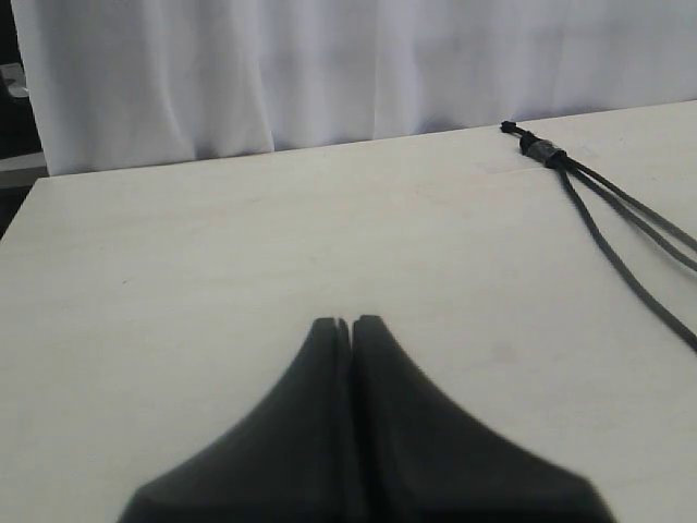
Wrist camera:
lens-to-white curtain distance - 593mm
